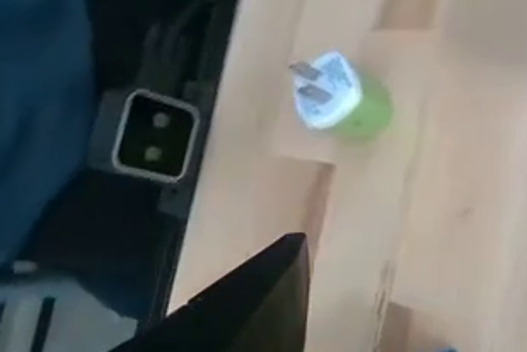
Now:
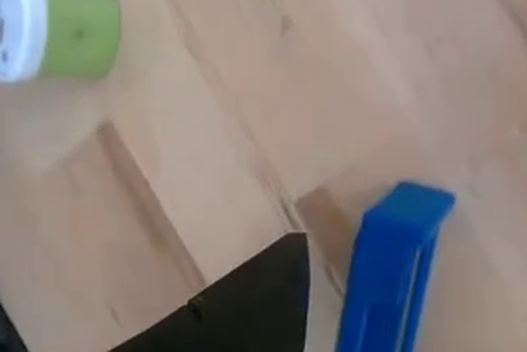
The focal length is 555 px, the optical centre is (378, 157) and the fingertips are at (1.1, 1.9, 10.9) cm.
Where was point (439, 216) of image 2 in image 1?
out of view
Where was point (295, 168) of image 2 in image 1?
[406, 284]
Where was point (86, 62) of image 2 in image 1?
[350, 134]
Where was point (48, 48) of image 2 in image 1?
[339, 123]
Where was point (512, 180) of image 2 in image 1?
out of view
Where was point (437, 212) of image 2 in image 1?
out of view
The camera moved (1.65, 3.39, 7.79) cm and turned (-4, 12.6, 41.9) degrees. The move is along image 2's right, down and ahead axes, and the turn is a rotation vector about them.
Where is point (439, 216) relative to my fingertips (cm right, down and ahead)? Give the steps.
Match in image 1: out of view, so can't triangulate
Depth by eye ≈ 13.6 cm
Right of the camera = (x - centre x) · depth / focal length = (439 - 378) · 13.6 / 555 = 1.5 cm
Down from the camera = (y - centre y) · depth / focal length = (216 - 157) · 13.6 / 555 = 1.4 cm
From the fingertips = (right, down, depth) - fingertips = (1.5, 1.4, 13.6) - (1.1, 1.9, 10.9) = (0.4, -0.5, 2.7) cm
Between the fingers? no
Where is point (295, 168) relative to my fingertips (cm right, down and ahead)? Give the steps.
Match in image 1: (406, 284)
Lens distortion: small
With the camera's turn undone = (406, 284) rotated by (4, -12.6, -41.9) degrees = (358, 239)
Shift in y = 239 - 168 = 71 px
Pixels from centre = 239 - 157 = 82 px
Depth = (focal length · move down - pixels from centre · move ahead) / shift = (555 · 3.39 - 82 · 7.79) / 71 = (1881.45 - 638.78) / 71 = 1242.67 / 71 = 17.5 cm
Right of the camera = (x - centre x) · depth / focal length = (295 - 378) · 17.5 / 555 = -2.6 cm
Down from the camera = (y - centre y) · depth / focal length = (168 - 157) · 17.5 / 555 = 0.3 cm
From the fingertips = (right, down, depth) - fingertips = (-2.6, 0.3, 17.5) - (1.1, 1.9, 10.9) = (-3.7, -1.6, 6.6) cm
Between the fingers? no
